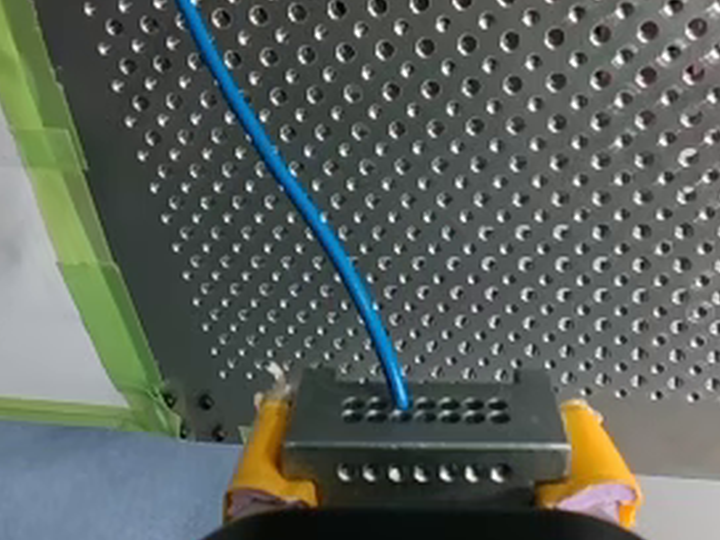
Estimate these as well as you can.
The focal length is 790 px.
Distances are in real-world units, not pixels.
Query: How far does the spot at <93, 491> sit from the spot at <467, 19>?
Result: 0.572 meters.
Query: depth from camera for the spot at <311, 138>
Result: 0.425 meters.
Query: From the viewpoint of this shot, is the spot at <467, 19> under 0.2 meters away?
Result: No.
